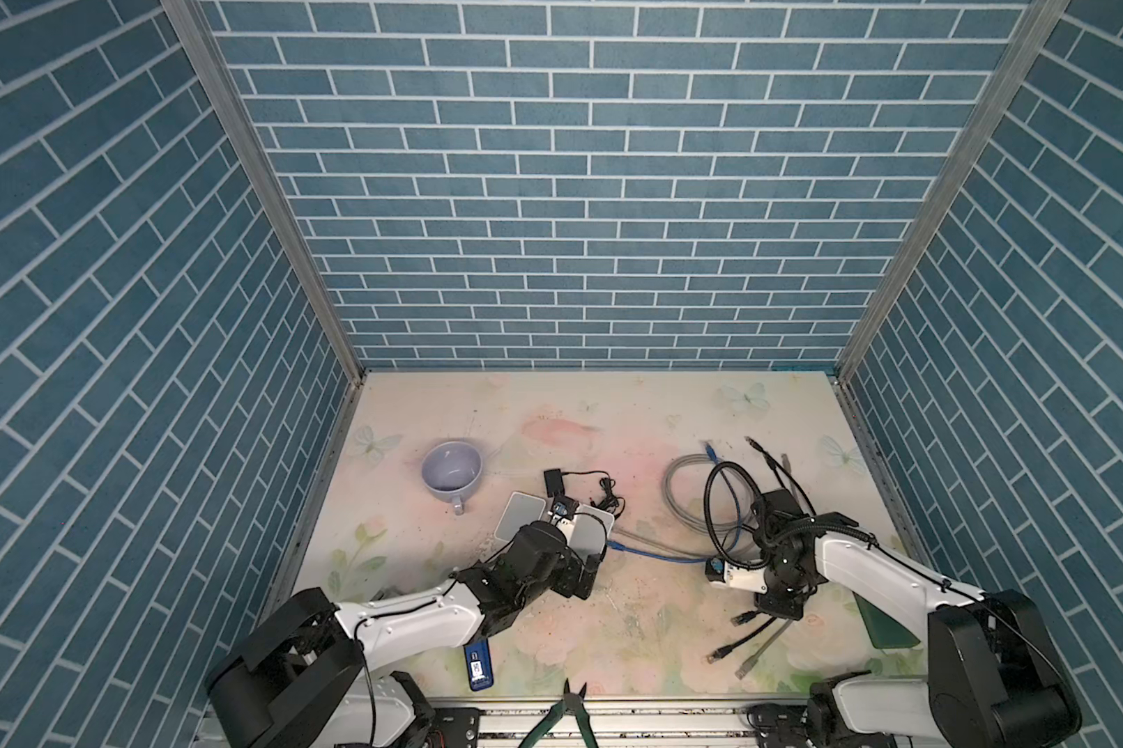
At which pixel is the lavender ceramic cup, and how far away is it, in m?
(452, 471), 1.034 m
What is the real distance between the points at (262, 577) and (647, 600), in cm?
68.4
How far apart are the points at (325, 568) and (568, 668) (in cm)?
47.1
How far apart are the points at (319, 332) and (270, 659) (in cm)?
86.1
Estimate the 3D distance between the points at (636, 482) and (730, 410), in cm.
31.3
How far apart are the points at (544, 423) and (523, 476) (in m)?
0.15
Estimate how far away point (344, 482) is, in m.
1.05
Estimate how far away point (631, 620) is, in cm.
86.6
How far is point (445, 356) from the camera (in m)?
1.25
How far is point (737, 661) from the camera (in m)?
0.82
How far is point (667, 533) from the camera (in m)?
0.97
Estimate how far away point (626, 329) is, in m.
1.19
